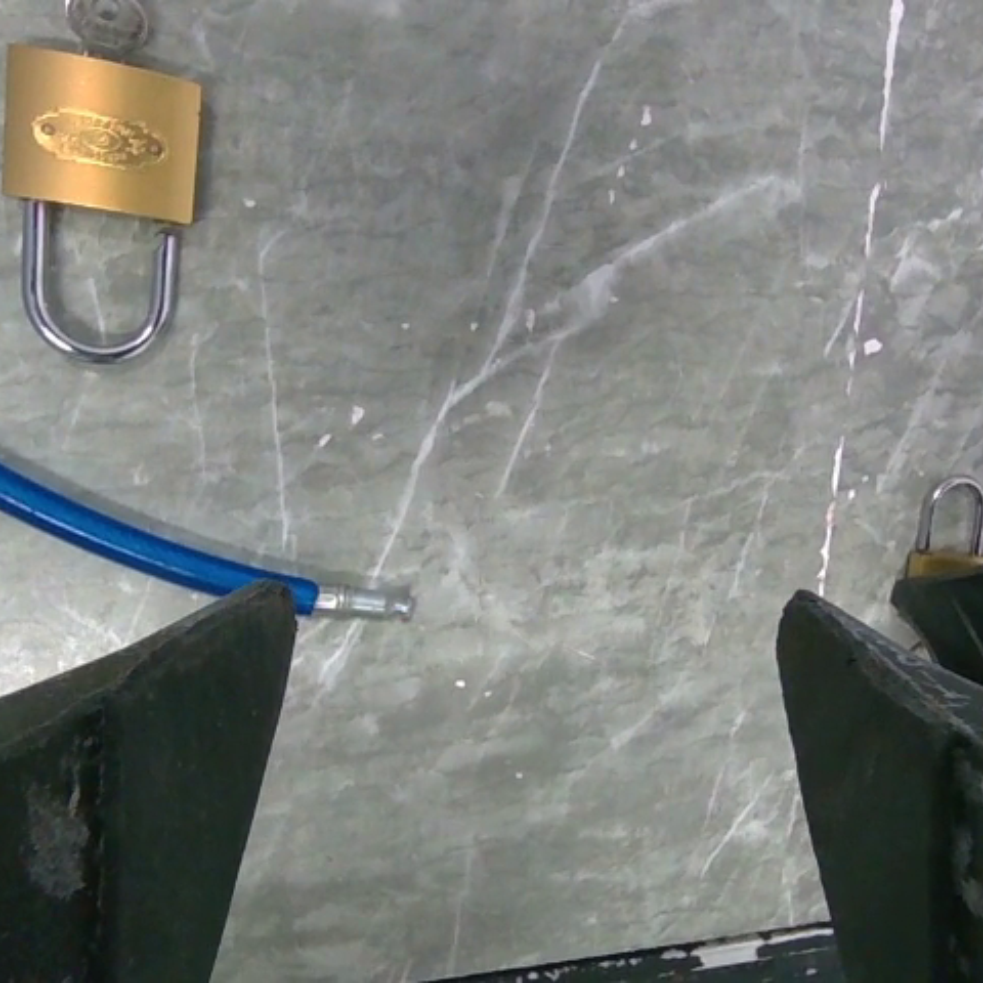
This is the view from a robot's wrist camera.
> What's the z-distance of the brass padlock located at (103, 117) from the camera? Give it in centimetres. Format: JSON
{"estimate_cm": 23.9}
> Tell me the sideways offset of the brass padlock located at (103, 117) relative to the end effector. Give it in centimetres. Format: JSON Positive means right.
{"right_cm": -12.3}
